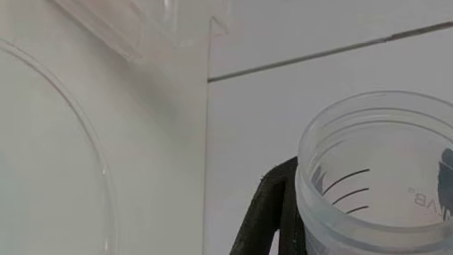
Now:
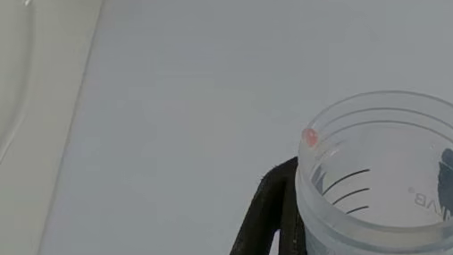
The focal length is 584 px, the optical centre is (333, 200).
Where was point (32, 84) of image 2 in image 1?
[162, 238]
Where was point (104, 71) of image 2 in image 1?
[218, 211]
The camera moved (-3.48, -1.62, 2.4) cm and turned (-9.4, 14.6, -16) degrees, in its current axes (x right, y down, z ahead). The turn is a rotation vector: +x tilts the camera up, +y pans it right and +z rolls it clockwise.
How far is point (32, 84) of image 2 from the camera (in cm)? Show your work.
In image 1: (162, 238)
Lens distortion: small
With the camera's turn undone = (162, 238) rotated by (9.4, -14.6, 16) degrees = (-8, 64)
Parallax in x = -8 - 32 = -40 px
Pixels from centre = -8 - 333 = -341 px
Depth = (focal length * move right - pixels from centre * move ahead) / parallax = (584 * (-3.48) - (-341) * 2.4) / (-40) = (-2032.32 - (-818.4)) / (-40) = -1213.92 / (-40) = 30.3 cm
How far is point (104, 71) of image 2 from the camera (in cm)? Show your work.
In image 1: (218, 211)
Lens distortion: small
With the camera's turn undone = (218, 211) rotated by (9.4, -14.6, 16) degrees = (66, 54)
Parallax in x = 66 - 104 = -38 px
Pixels from centre = 66 - 333 = -267 px
Depth = (focal length * move right - pixels from centre * move ahead) / parallax = (584 * (-3.48) - (-267) * 2.4) / (-38) = (-2032.32 - (-640.8)) / (-38) = -1391.52 / (-38) = 36.6 cm
